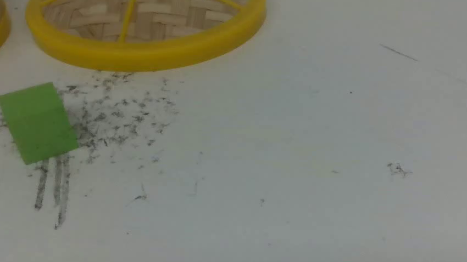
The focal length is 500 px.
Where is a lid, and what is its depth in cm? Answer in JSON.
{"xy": [148, 24], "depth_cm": 41.7}
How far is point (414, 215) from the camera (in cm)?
28.9
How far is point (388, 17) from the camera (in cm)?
47.5
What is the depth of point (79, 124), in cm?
35.6
